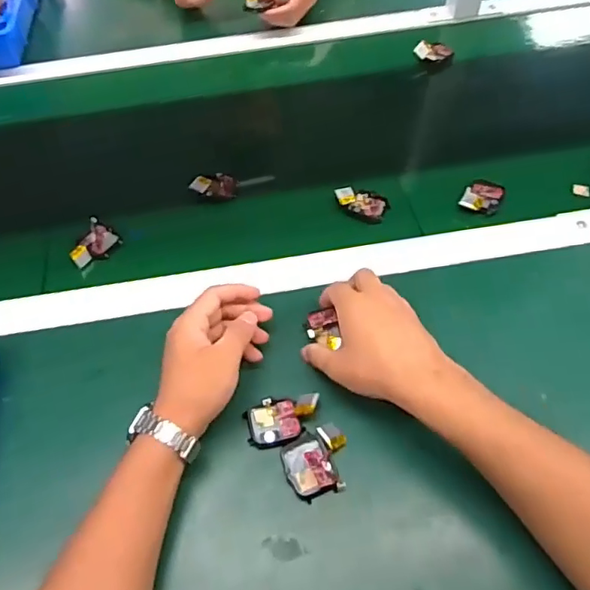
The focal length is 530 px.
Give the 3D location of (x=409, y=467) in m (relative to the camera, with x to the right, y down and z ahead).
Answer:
(0.092, 0.139, 0.455)

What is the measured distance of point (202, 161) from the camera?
844 mm

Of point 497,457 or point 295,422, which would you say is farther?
point 295,422

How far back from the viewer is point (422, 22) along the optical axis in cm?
79.0

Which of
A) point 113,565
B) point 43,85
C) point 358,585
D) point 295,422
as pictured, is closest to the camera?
point 113,565

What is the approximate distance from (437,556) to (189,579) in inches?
7.33

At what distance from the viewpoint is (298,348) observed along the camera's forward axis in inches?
19.60

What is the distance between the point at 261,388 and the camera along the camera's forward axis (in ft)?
1.575

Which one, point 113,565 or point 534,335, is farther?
point 534,335

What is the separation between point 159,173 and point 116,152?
7.3 centimetres

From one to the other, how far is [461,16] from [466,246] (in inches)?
15.50

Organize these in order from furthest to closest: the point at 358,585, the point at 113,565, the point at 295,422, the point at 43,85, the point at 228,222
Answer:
the point at 43,85, the point at 228,222, the point at 295,422, the point at 358,585, the point at 113,565

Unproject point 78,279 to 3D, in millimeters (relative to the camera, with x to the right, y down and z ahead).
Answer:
(-238, -17, 572)

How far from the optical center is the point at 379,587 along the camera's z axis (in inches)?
16.51

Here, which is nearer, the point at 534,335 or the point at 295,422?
the point at 295,422

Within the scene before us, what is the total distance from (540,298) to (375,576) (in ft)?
1.495

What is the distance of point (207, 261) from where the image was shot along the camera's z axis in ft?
2.000

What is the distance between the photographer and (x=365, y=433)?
46.3 cm

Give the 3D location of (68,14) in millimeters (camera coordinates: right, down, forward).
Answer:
(-433, -537, 960)

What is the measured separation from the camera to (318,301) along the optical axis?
0.516m

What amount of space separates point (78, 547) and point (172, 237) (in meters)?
0.329

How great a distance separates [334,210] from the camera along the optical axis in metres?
0.597

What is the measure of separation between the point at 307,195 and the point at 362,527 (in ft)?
1.106
